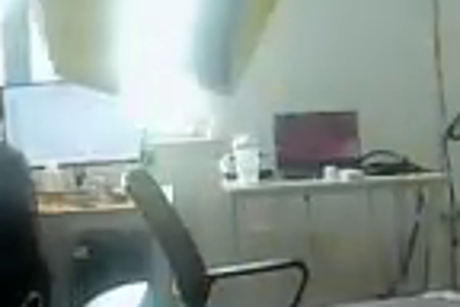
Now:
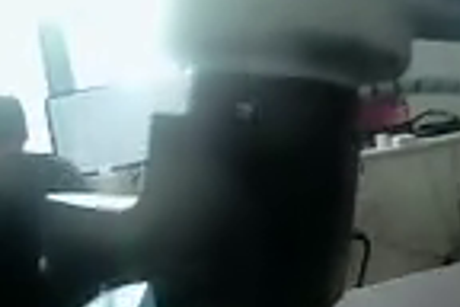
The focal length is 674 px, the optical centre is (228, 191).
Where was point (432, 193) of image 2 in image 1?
[373, 231]
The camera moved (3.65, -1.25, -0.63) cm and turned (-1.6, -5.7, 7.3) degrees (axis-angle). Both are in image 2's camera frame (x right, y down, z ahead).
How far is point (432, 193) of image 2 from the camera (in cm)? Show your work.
Match in image 1: (373, 231)
Lens distortion: too large to triangulate
Depth ~ 270.4 cm
